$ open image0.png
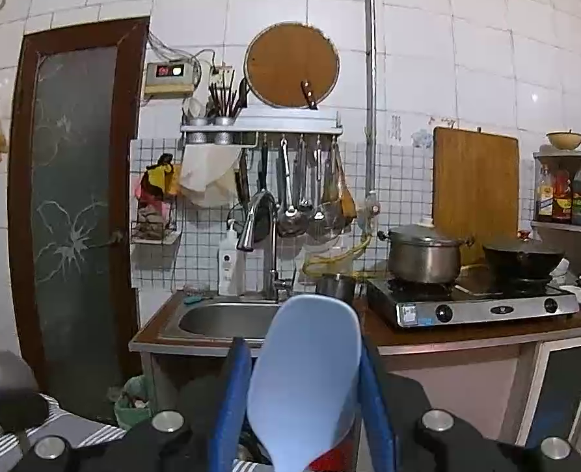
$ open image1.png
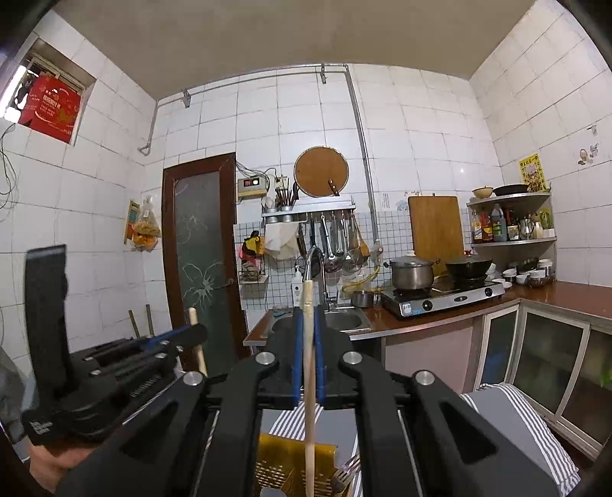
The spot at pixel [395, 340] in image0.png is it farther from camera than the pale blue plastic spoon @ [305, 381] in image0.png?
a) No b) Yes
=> b
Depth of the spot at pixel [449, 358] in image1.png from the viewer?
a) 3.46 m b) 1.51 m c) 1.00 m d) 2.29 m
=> c
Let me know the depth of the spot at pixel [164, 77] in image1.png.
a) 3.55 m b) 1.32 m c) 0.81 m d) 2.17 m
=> b
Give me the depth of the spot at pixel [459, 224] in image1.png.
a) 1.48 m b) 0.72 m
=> a
